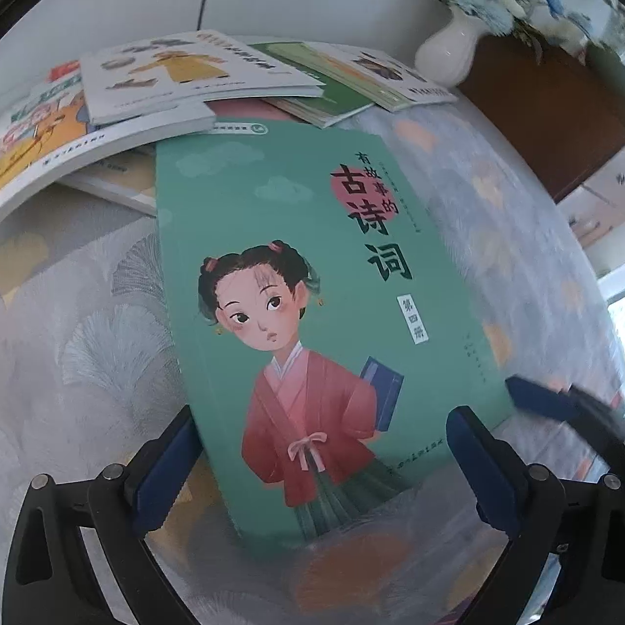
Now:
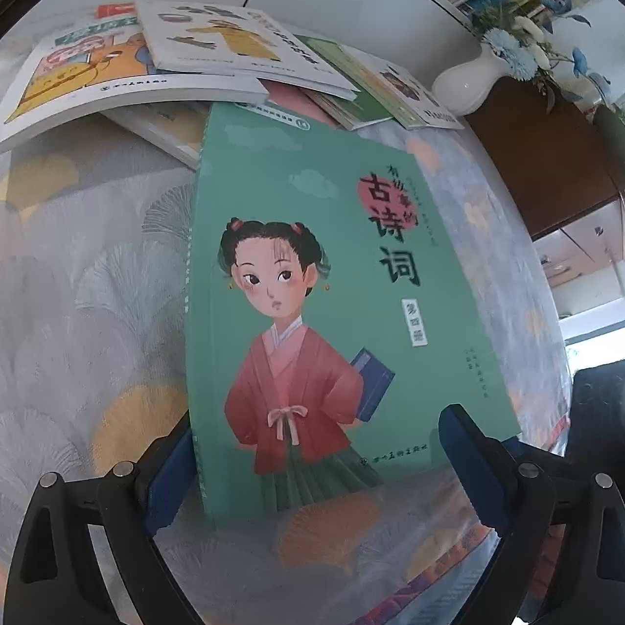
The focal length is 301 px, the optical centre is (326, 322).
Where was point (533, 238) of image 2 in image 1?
[556, 200]
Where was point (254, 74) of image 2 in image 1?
[199, 99]
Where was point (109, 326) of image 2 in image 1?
[95, 398]
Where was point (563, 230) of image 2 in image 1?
[584, 185]
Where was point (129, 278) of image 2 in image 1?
[106, 347]
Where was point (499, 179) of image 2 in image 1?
[507, 144]
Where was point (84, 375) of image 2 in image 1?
[82, 447]
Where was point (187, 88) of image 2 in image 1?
[126, 136]
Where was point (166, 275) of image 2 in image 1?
[140, 337]
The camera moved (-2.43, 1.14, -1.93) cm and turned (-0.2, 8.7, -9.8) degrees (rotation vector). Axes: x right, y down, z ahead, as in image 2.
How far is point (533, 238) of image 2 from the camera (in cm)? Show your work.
Same point in image 1: (556, 200)
Lens distortion: too large to triangulate
Depth ≈ 46.8 cm
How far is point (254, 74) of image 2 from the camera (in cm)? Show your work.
Same point in image 1: (199, 99)
Lens distortion: too large to triangulate
Depth ≈ 13.4 cm
